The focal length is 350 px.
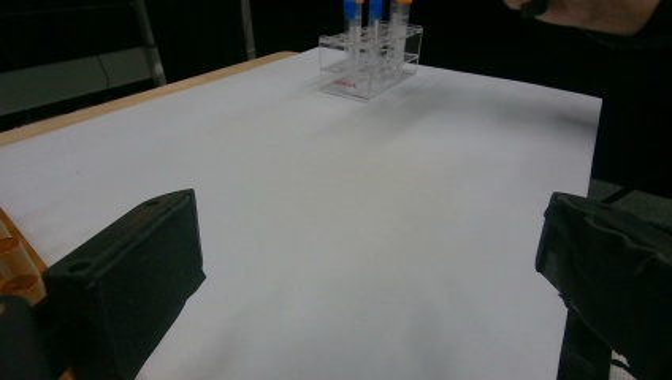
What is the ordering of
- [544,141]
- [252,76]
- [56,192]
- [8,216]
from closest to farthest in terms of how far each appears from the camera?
[8,216]
[56,192]
[544,141]
[252,76]

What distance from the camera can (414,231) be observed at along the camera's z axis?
251 mm

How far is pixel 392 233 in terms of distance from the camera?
250 millimetres

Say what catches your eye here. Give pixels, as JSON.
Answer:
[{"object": "clear rack", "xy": [368, 67]}]

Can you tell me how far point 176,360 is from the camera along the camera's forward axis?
0.559 ft

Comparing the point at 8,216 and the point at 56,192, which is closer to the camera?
the point at 8,216

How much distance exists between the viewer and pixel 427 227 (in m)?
0.255

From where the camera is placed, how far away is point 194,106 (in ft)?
1.460

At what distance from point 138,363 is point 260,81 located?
1.694 ft

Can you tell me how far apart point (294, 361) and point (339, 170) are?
18.3 centimetres

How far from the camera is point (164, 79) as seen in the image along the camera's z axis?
1.733 meters

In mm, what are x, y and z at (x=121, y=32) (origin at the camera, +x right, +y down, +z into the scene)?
(-994, -733, 1580)

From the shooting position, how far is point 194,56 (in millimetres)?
2265

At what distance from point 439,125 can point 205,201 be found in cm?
27.2

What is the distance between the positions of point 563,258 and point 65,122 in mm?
556

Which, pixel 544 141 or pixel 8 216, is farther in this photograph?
pixel 544 141

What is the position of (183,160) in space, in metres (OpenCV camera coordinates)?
(-0.148, -0.029, 0.332)

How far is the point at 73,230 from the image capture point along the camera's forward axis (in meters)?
0.249
